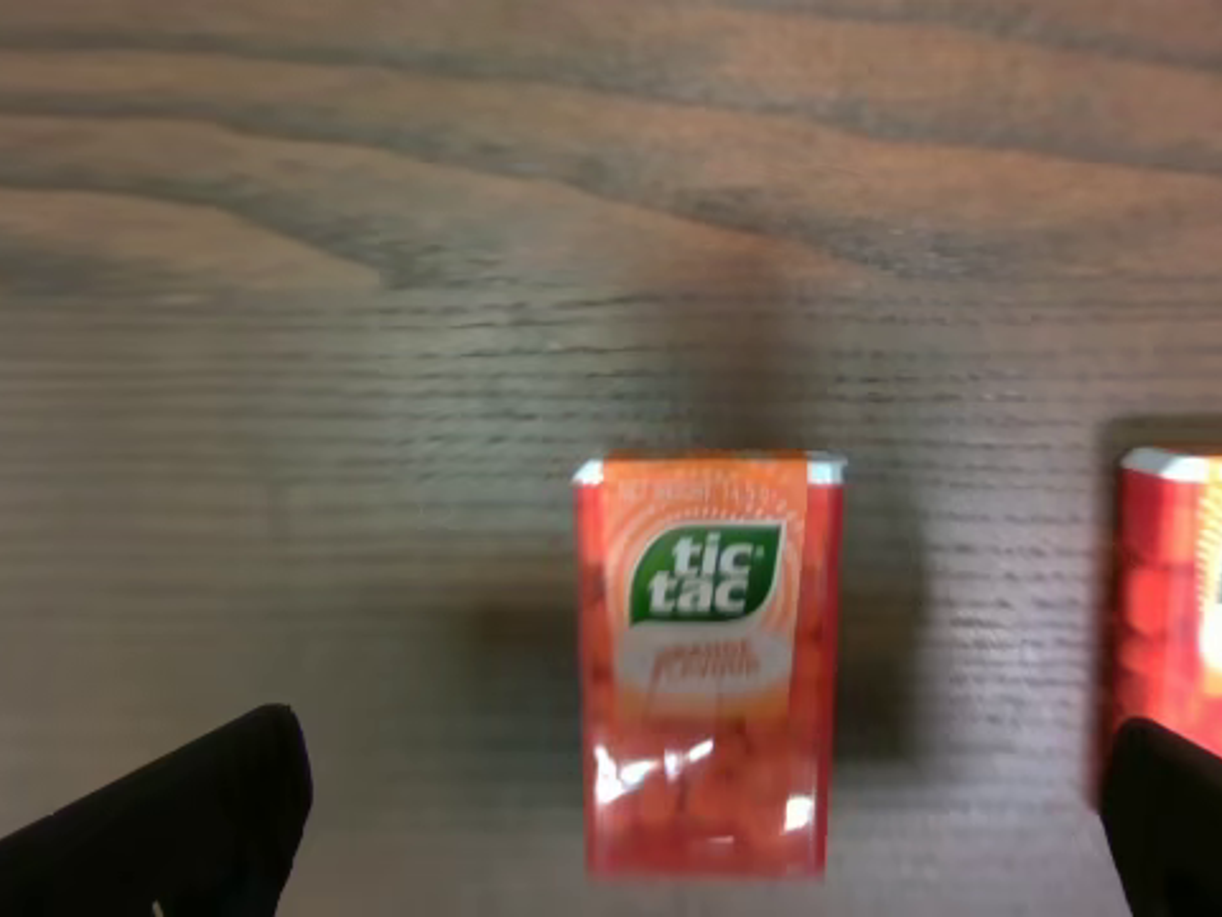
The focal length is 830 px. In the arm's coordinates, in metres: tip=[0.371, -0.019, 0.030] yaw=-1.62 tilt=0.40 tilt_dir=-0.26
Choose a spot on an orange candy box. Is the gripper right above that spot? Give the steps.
Orange candy box: pixel (709, 526)
Spot straight below the gripper: (686, 703)
Offset right in the picture: about 0.003 m
Offset up in the picture: about 0.025 m
Picture right, in the arm's axes = (cos(yaw), sin(yaw)) = (cos(-1.62), sin(-1.62)) = (-0.049, -0.999)
Picture up, in the arm's axes = (-sin(yaw), cos(yaw)) = (0.999, -0.049)
Move = offset right * picture right + offset up * picture up = 0.003 * (-0.049, -0.999) + 0.025 * (0.999, -0.049) = (0.025, -0.004) m
New position = tip + move = (0.371, -0.019) + (0.025, -0.004) = (0.396, -0.023) m
Distance to move = sqrt(0.025^2 + (-0.004)^2) = 0.025 m
Lined up (within 0.02 m)? 0.025 >= 0.02, so no
